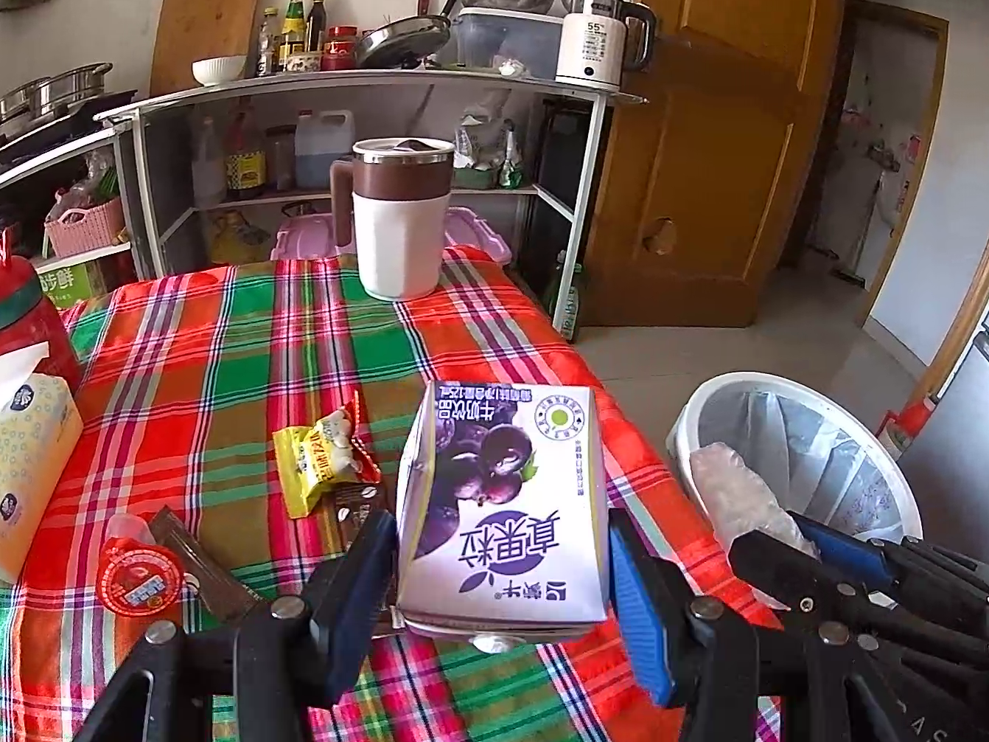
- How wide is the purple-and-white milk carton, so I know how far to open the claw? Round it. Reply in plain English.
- The span of the purple-and-white milk carton from edge to edge is 5 cm.
